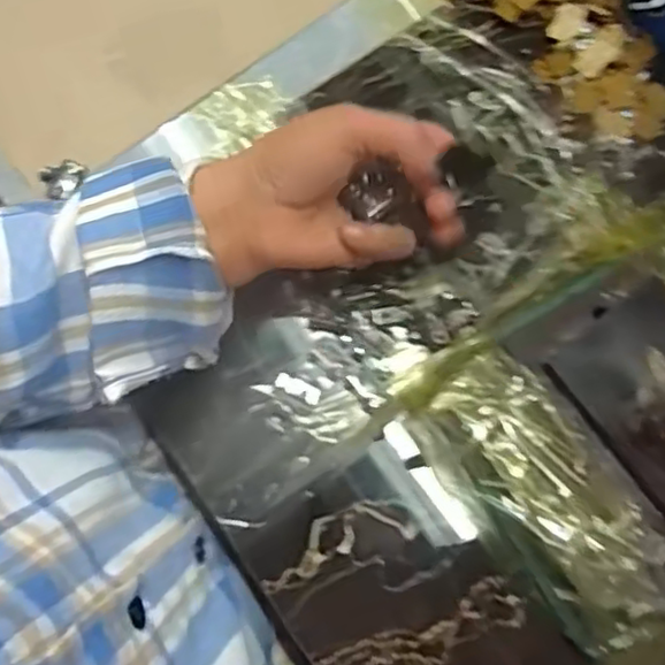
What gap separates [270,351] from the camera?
1.305 feet

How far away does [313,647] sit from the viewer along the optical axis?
0.376 meters

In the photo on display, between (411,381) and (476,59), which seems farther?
(476,59)

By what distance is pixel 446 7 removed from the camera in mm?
441

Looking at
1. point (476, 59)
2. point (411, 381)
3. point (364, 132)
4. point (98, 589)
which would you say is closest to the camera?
point (98, 589)

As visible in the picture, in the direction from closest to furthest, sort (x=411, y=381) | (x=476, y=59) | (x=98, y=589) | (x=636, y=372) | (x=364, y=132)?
(x=98, y=589) → (x=364, y=132) → (x=636, y=372) → (x=411, y=381) → (x=476, y=59)

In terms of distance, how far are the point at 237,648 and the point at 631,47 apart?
15.61 inches

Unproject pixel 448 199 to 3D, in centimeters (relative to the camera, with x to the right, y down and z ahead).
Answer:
(5.2, -6.1, 31.9)

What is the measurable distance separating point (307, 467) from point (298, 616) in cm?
6.7

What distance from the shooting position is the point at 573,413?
14.22 inches

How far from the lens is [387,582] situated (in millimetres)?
383

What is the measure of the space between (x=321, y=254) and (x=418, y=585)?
0.169 m

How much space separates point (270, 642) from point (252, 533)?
0.273ft

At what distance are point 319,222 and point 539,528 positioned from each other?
173mm

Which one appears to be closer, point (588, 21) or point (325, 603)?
point (325, 603)

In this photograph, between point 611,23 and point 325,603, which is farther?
point 611,23

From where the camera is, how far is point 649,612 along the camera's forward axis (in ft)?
1.156

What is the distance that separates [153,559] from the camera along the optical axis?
0.297 m

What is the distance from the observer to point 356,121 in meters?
0.307

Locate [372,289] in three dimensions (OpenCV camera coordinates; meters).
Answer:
(0.022, -0.027, 0.402)

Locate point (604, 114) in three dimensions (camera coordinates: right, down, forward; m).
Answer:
(0.168, -0.135, 0.427)

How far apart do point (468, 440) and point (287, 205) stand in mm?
142

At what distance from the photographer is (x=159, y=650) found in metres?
0.271
